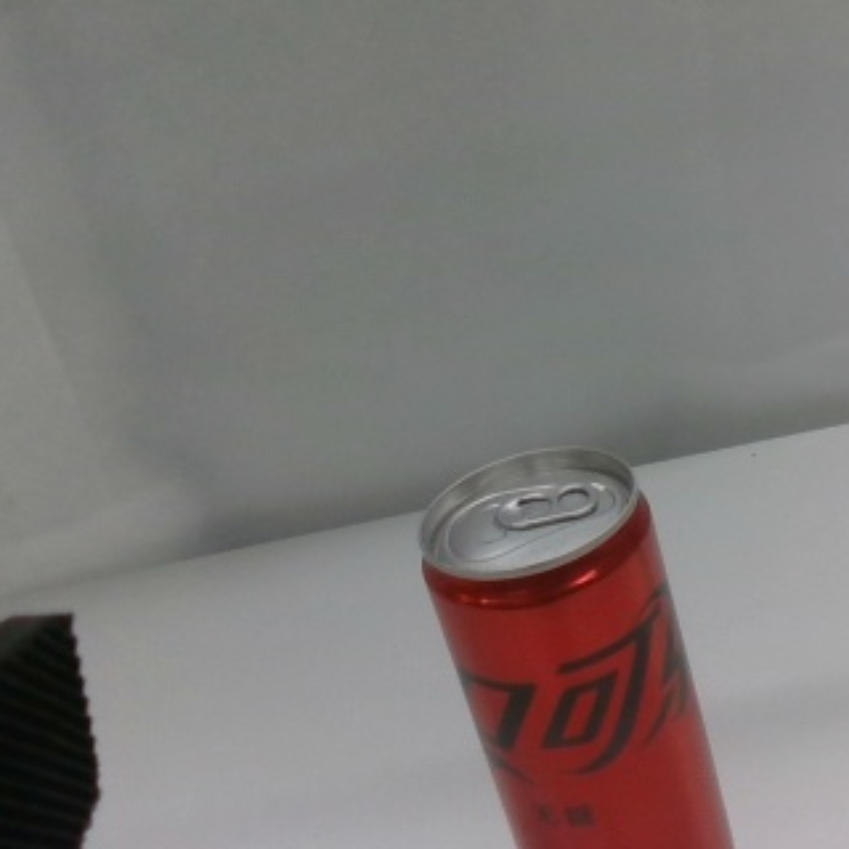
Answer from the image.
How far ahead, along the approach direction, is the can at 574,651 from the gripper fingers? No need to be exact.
0.12 meters more.
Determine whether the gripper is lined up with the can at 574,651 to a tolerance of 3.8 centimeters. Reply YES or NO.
NO
